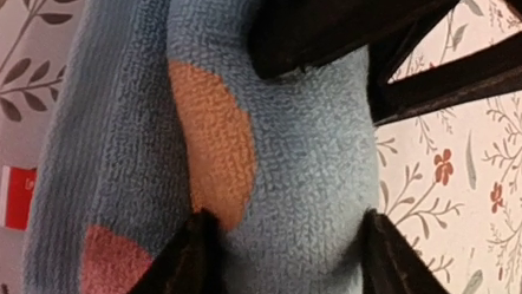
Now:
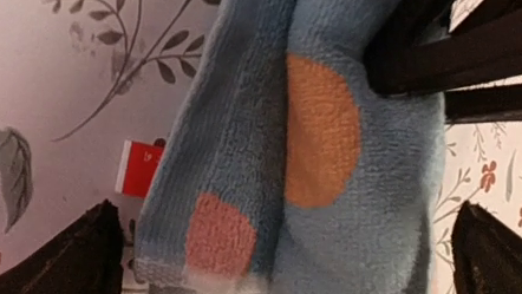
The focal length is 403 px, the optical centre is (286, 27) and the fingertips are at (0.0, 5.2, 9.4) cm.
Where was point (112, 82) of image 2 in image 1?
out of view
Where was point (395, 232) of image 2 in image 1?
[306, 259]
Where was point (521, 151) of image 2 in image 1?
[478, 131]
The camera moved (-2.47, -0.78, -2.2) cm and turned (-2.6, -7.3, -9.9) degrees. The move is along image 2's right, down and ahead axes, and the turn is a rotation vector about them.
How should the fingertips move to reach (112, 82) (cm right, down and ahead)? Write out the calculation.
Match in image 1: out of view, so can't triangulate
Estimated depth ≈ 10.5 cm
Right of the camera ≈ -4.9 cm
Down from the camera ≈ 1.5 cm
Offset = (right, down, depth) - fingertips = (-4.9, 1.5, 10.5) - (0.0, 5.2, 9.4) = (-4.9, -3.7, 1.1) cm
If I closed now, would that point be between the fingertips? no
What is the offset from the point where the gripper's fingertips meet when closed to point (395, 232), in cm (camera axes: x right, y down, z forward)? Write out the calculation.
Match in image 1: (306, 259)
Lens distortion: too large to triangulate
Estimated depth ≈ 8.7 cm
Right of the camera ≈ 2.6 cm
Down from the camera ≈ 5.0 cm
Offset = (right, down, depth) - fingertips = (2.6, 5.0, 8.7) - (0.0, 5.2, 9.4) = (2.6, -0.2, -0.7) cm
If I closed now, would that point be between the fingertips? maybe
